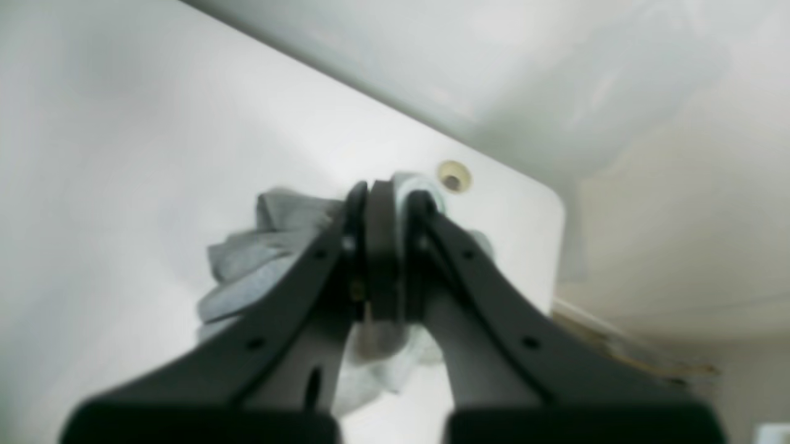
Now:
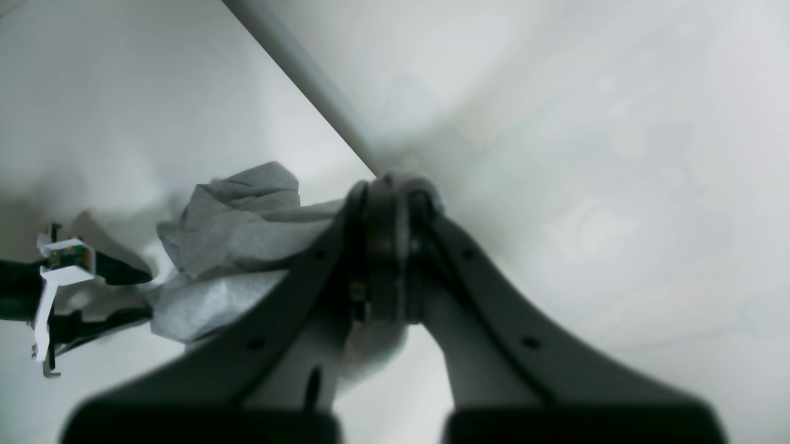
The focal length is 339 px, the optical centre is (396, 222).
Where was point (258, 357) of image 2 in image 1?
on the gripper
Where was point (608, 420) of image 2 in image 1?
on the gripper
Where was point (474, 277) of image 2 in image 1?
on the gripper
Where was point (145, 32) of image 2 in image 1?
out of view
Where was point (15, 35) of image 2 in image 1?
out of view
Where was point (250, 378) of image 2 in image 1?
on the gripper
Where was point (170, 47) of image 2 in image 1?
out of view
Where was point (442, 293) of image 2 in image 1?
on the gripper
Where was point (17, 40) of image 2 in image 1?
out of view
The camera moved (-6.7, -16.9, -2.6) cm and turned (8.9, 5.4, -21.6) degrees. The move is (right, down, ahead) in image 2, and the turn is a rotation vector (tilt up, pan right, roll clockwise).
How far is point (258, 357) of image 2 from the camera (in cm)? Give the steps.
In image 1: it moves with the camera, so can't triangulate
Depth ≈ 5.5 cm
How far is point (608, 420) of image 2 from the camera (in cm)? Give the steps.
In image 1: it moves with the camera, so can't triangulate
Depth ≈ 3.6 cm
